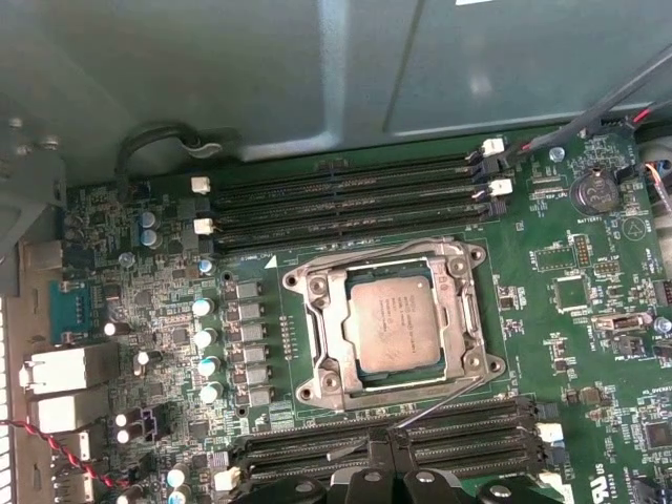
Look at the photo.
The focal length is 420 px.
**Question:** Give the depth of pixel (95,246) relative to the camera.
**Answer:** About 21.1 centimetres.

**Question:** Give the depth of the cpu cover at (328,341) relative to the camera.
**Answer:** About 20.0 centimetres.

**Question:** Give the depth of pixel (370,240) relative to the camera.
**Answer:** About 21.1 centimetres.

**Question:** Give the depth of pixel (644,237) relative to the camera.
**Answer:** About 21.4 centimetres.

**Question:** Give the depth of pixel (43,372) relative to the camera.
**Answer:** About 17.5 centimetres.

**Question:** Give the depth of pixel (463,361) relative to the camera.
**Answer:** About 19.9 centimetres.

